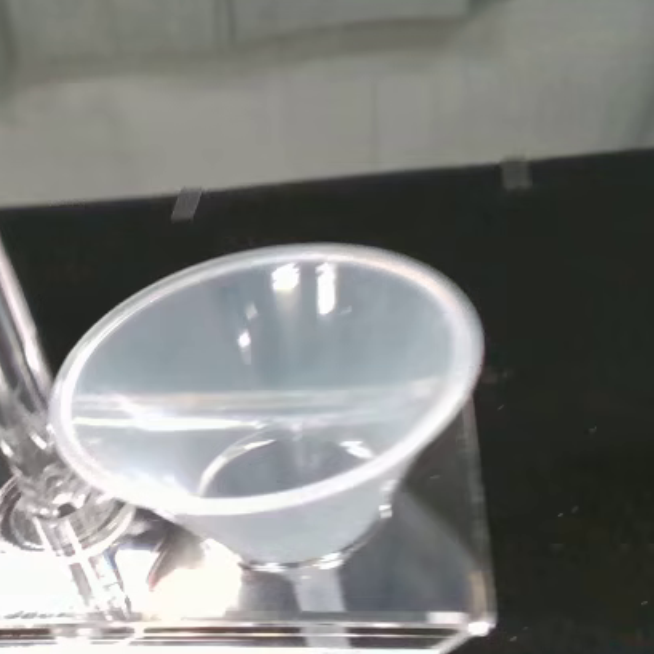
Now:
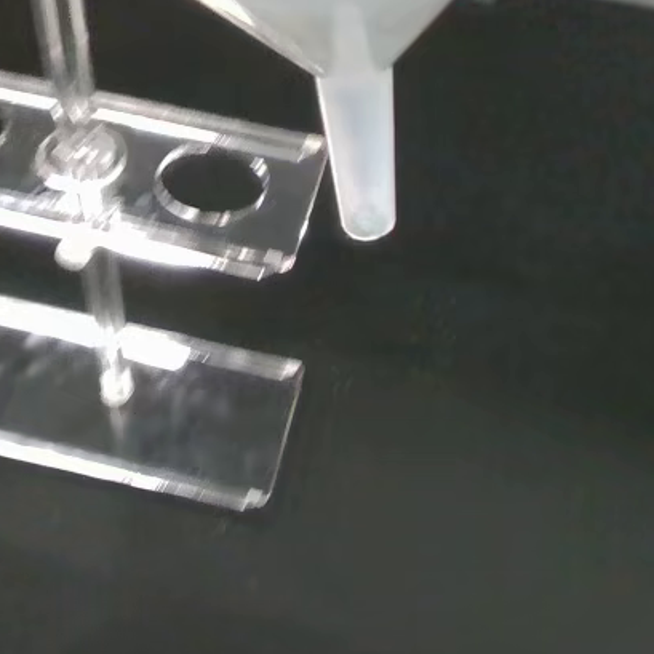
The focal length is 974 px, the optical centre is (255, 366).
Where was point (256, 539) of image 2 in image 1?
out of view
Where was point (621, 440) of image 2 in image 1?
out of view
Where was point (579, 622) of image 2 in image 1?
out of view
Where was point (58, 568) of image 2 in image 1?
out of view
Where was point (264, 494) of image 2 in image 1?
out of view
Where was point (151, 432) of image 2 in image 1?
out of view
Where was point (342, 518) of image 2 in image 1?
out of view
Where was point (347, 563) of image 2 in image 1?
out of view
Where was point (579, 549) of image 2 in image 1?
out of view
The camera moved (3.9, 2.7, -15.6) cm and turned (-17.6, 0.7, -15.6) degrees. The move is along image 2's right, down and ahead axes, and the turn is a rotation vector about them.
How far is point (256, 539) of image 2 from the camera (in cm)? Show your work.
In image 1: out of view, so can't triangulate
Estimated depth: about 51.0 cm
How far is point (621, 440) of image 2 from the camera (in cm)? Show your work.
In image 1: out of view, so can't triangulate
Estimated depth: about 55.7 cm
